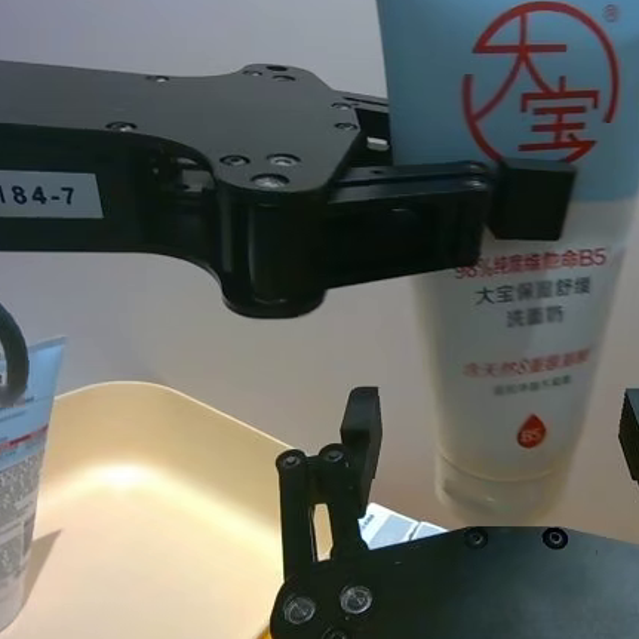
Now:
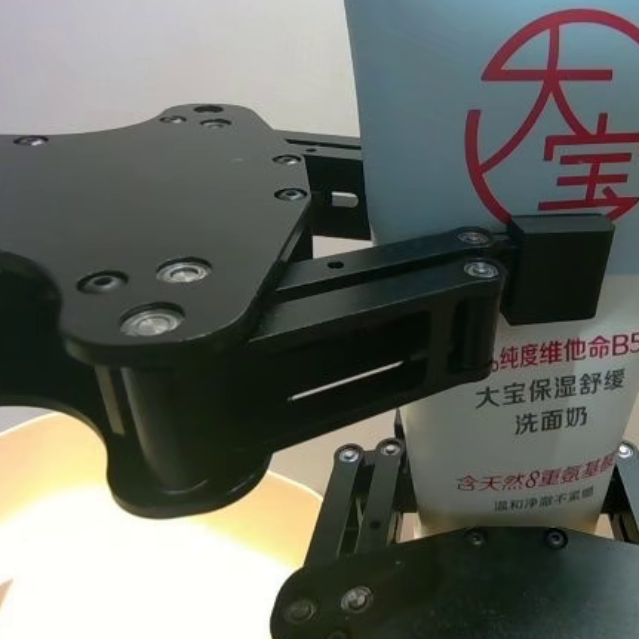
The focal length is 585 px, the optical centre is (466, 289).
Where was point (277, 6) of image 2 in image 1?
[334, 19]
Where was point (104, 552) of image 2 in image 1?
[140, 513]
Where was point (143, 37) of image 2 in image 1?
[210, 42]
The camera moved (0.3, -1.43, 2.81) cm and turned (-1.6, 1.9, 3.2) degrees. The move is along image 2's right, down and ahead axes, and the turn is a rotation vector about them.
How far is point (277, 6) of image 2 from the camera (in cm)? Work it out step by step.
Match in image 1: (334, 19)
Lens distortion: small
Corrected for the turn = (334, 19) rotated by (1.6, -1.9, -3.2) degrees = (296, 5)
Parallax in x = 296 - 277 = 19 px
Pixels from centre = 296 - 466 = -170 px
Depth = (focal length × move right - pixels from centre × move ahead) / parallax = (585 × 0.3 - (-170) × 2.81) / 19 = (175.5 - (-477.7)) / 19 = 653.2 / 19 = 34.4 cm
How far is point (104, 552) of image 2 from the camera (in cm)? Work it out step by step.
Match in image 1: (140, 513)
Lens distortion: small
Corrected for the turn = (140, 513) rotated by (1.6, -1.9, -3.2) degrees = (131, 517)
Parallax in y = 517 - 552 = -35 px
Pixels from centre = 517 - 289 = 228 px
Depth = (focal length × move down - pixels from centre × move ahead) / parallax = (585 × (-1.43) - 228 × 2.81) / (-35) = (-836.55 - 640.68) / (-35) = -1477.23 / (-35) = 42.2 cm
